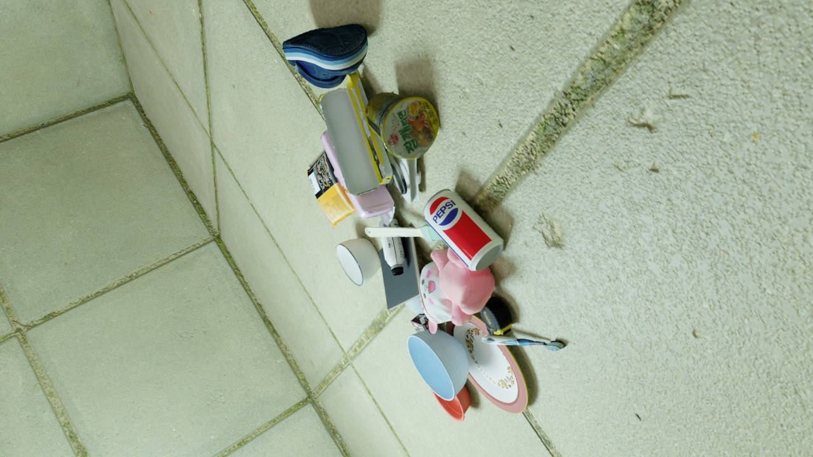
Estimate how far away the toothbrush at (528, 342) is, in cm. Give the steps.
Opposite edges: (481, 339), (565, 346)
Actual size parallel to the image plane ≈ 14.3 cm
Size in the image = √((565 − 481)² + (346 − 339)²) = 84 px
Focal length ≈ 580 px
Distance from the camera = focal length × actual size / size in the image = 580 × 14.3 / 84 = 98.7 cm
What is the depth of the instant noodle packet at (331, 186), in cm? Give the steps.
Opposite edges: (314, 162), (343, 218)
Actual size parallel to the image plane ≈ 15.3 cm
Size in the image = √((343 − 314)² + (218 − 162)²) = 63 px
Distance from the camera = focal length × actual size / size in the image = 580 × 15.3 / 63 = 140.9 cm
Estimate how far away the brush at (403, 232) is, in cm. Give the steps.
Opposite edges: (365, 232), (437, 233)
Actual size parallel to the image plane ≈ 13.9 cm
Size in the image = √((437 − 365)² + (233 − 232)²) = 72 px
Distance from the camera = focal length × actual size / size in the image = 580 × 13.9 / 72 = 112.0 cm
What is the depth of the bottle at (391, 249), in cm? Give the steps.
Opposite edges: (386, 216), (398, 275)
Actual size parallel to the image plane ≈ 12.3 cm
Size in the image = √((398 − 386)² + (275 − 216)²) = 60 px
Distance from the camera = focal length × actual size / size in the image = 580 × 12.3 / 60 = 118.9 cm
